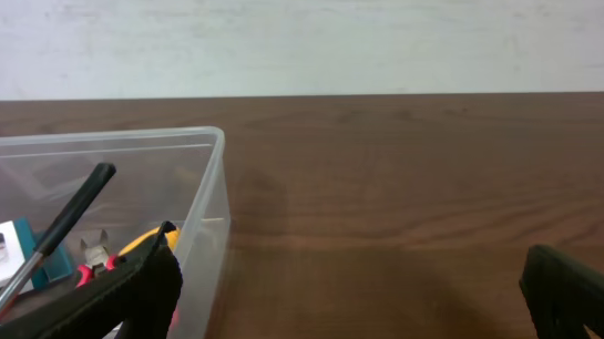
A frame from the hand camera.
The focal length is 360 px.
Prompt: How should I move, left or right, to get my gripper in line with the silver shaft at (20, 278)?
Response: Left!

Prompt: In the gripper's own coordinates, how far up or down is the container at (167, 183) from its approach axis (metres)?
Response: Shift 0.101 metres down.

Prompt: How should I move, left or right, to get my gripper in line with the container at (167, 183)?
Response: Left!

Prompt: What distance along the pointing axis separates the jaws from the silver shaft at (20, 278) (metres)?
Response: About 0.125 metres.

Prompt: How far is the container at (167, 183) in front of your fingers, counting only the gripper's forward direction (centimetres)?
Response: Estimated 21.5 centimetres.

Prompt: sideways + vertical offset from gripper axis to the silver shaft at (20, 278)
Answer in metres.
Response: Move 0.243 metres left and 0.129 metres down.

